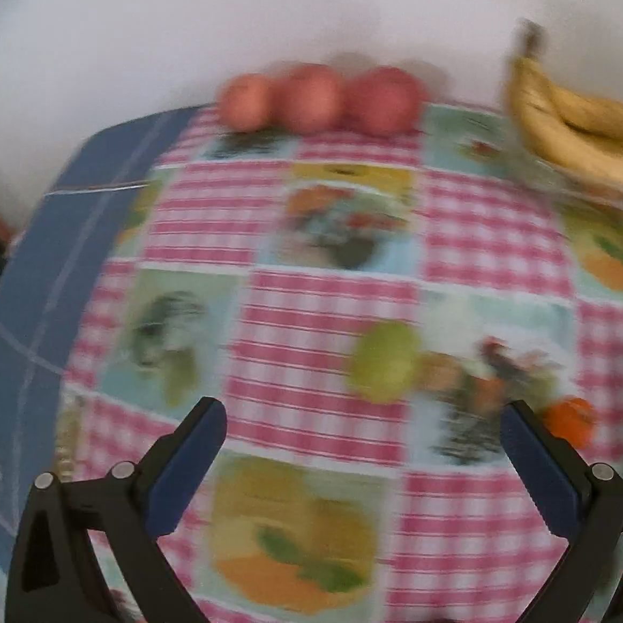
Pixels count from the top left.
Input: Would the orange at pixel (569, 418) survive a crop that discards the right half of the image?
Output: no
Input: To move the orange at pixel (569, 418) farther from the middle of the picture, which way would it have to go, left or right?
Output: right
